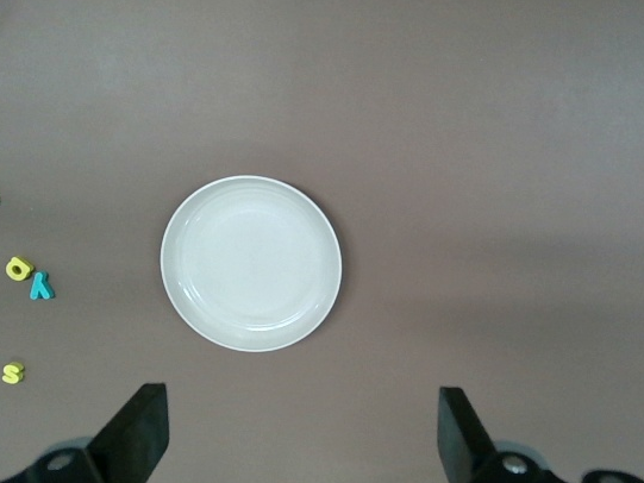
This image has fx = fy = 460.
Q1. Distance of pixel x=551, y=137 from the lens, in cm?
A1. 47.6 centimetres.

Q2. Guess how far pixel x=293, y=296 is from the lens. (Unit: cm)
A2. 53.0 centimetres.

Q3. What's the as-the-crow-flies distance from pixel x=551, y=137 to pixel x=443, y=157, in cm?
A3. 11.6 centimetres.

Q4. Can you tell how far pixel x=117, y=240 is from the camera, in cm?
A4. 53.7 centimetres.

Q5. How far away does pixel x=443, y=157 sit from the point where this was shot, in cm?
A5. 48.9 centimetres.

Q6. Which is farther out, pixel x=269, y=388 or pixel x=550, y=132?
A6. Pixel x=269, y=388.

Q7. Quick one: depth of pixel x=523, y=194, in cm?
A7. 49.1 centimetres.

